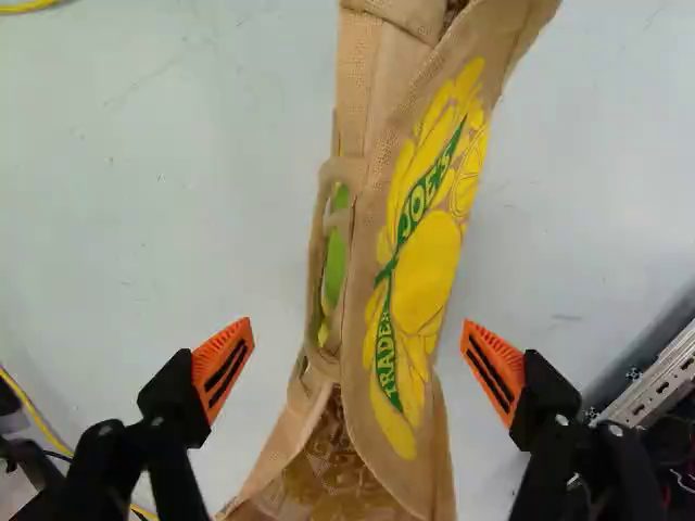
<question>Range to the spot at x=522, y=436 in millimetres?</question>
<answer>116 mm</answer>
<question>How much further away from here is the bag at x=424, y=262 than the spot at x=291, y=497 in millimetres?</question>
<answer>77 mm</answer>
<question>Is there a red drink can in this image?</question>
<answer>No</answer>
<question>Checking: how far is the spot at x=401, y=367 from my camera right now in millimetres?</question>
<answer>284 mm</answer>
